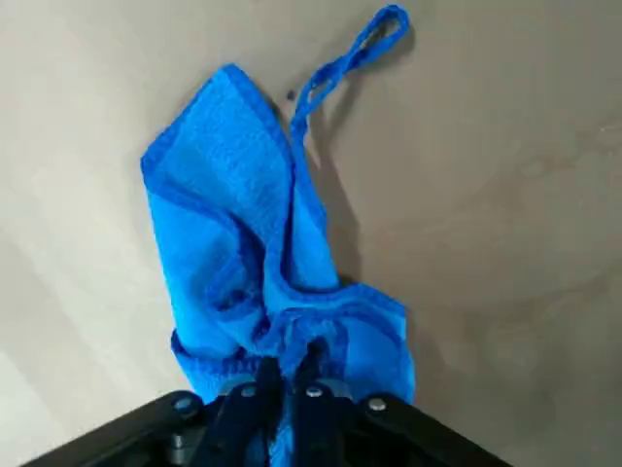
Determine whether the spot at pixel (524, 392) is positioned farther from the camera than the rag at (254, 243). -> yes
How much distance separates the camera from the spot at pixel (137, 223)? -> 14.7 centimeters
What depth would a depth sensor at the camera report for the spot at pixel (167, 368)? -> 17.3 centimeters
i need the depth for the spot at pixel (545, 396) -> 16.6 centimeters
